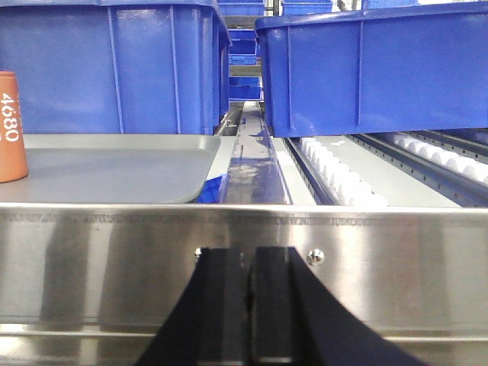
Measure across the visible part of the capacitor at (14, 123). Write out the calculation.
Real span ≈ 8.2 cm
Endpoints: (14, 73), (14, 180)
Span in pixels = 180 - 73 = 107 px
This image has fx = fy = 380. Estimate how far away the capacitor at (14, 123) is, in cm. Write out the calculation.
Distance = focal length · real span / span in pixels = 380 · 8.2 / 107 = 29.1 cm
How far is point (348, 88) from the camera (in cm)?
56.4
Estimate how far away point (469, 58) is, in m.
0.541
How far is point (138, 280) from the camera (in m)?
0.184
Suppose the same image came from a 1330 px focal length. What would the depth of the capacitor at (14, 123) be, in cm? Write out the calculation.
Distance = focal length · real span / span in pixels = 1330 · 8.2 / 107 = 101.9 cm
